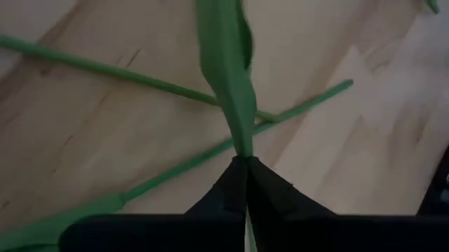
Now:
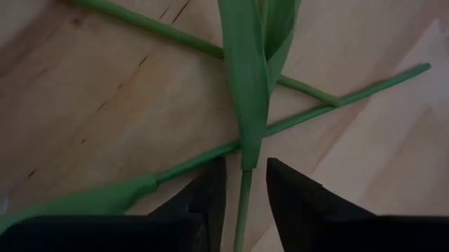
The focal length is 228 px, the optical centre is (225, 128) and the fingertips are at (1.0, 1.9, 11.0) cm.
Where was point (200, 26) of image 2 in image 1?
[154, 68]
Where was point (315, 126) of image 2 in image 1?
[261, 139]
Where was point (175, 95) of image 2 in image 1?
[135, 125]
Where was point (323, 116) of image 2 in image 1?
[267, 130]
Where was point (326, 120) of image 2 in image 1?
[271, 134]
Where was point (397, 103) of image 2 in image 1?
[332, 114]
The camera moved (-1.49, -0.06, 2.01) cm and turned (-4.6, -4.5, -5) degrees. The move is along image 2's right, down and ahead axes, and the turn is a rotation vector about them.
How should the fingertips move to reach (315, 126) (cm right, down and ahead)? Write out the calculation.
Same point in image 1: (261, 139)
Lens distortion: small
Corrected for the turn = (261, 139) rotated by (4.6, 4.5, 5) degrees = (279, 125)
Parallax in x = 279 - 315 = -36 px
Pixels from centre = 279 - 225 = 54 px
Depth = (focal length * move right - pixels from centre * move ahead) / parallax = (228 * (-1.49) - 54 * 2.01) / (-36) = (-339.72 - 108.54) / (-36) = -448.26 / (-36) = 12.5 cm
Right of the camera = (x - centre x) * depth / focal length = (315 - 225) * 12.5 / 228 = 4.9 cm
Down from the camera = (y - centre y) * depth / focal length = (126 - 128) * 12.5 / 228 = -0.1 cm
Offset = (right, down, depth) - fingertips = (4.9, -0.1, 12.5) - (1.0, 1.9, 11.0) = (3.9, -2.0, 1.5) cm
If I closed now, would that point be between the fingertips? no
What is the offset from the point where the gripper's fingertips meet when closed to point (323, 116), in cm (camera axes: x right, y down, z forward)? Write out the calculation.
Same point in image 1: (267, 130)
Lens distortion: small
Corrected for the turn = (267, 130) rotated by (4.6, 4.5, 5) degrees = (286, 116)
Parallax in x = 286 - 323 = -37 px
Pixels from centre = 286 - 225 = 61 px
Depth = (focal length * move right - pixels from centre * move ahead) / parallax = (228 * (-1.49) - 61 * 2.01) / (-37) = (-339.72 - 122.61) / (-37) = -462.33 / (-37) = 12.5 cm
Right of the camera = (x - centre x) * depth / focal length = (323 - 225) * 12.5 / 228 = 5.4 cm
Down from the camera = (y - centre y) * depth / focal length = (116 - 128) * 12.5 / 228 = -0.7 cm
Offset = (right, down, depth) - fingertips = (5.4, -0.7, 12.5) - (1.0, 1.9, 11.0) = (4.4, -2.6, 1.5) cm
If I closed now, would that point be between the fingertips? no
